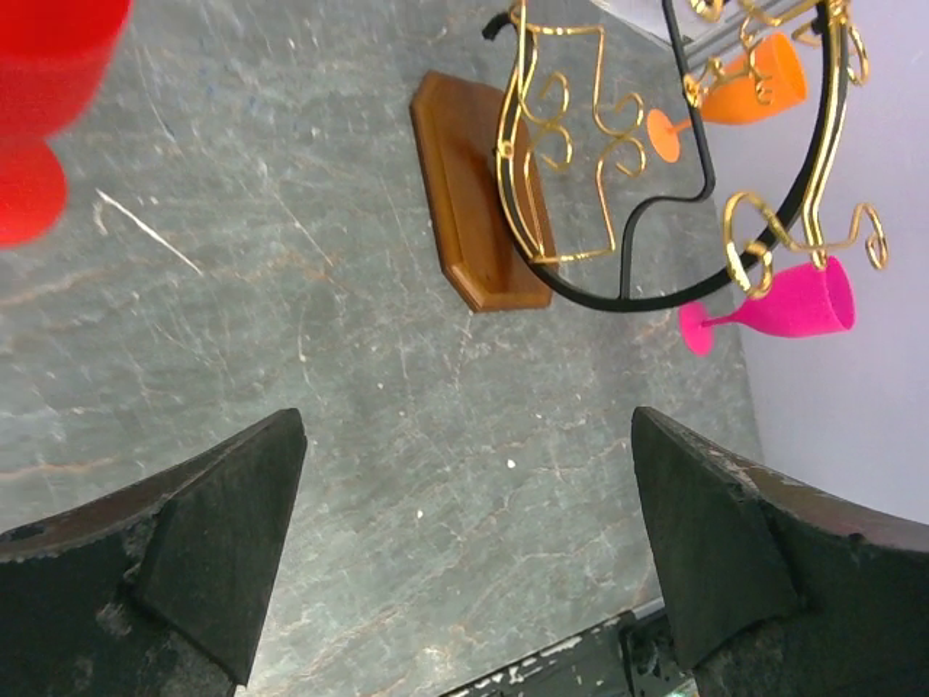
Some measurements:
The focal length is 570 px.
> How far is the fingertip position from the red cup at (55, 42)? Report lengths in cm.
My estimate: 23.0 cm.
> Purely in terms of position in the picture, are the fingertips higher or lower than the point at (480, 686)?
In the picture, the fingertips appear higher than the point at (480, 686).
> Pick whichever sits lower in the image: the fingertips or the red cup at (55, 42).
In the image, the fingertips appear lower than the red cup at (55, 42).
